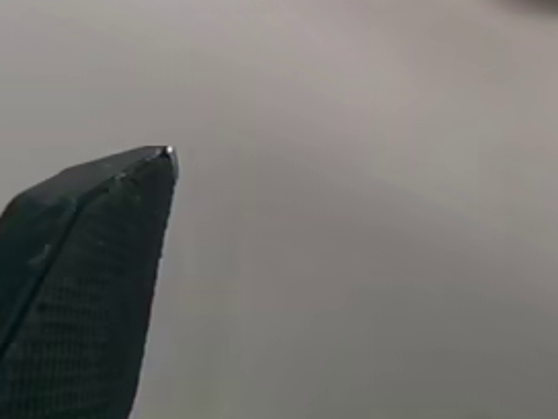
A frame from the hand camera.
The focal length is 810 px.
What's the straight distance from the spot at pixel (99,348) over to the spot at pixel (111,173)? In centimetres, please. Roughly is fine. 2
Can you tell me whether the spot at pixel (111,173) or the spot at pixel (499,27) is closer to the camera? spot at pixel (111,173)
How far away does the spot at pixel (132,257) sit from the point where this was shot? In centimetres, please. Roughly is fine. 9
